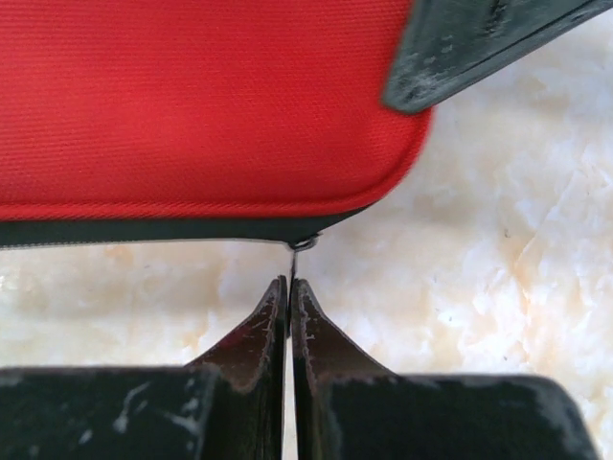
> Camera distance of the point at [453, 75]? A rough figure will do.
13 centimetres from the camera.
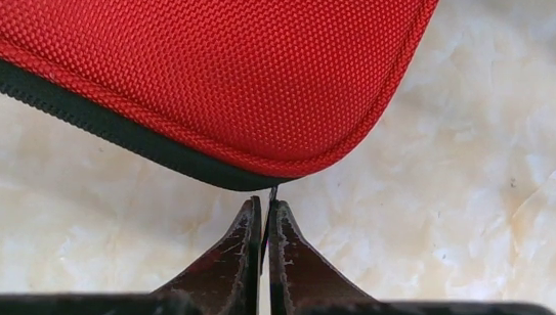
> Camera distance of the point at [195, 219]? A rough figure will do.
23 centimetres from the camera.
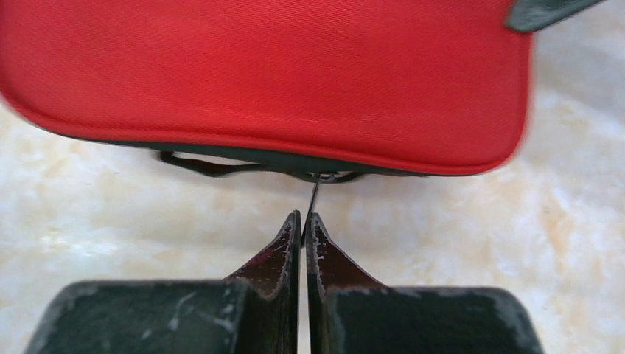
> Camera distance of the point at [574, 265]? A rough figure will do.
28 centimetres from the camera.
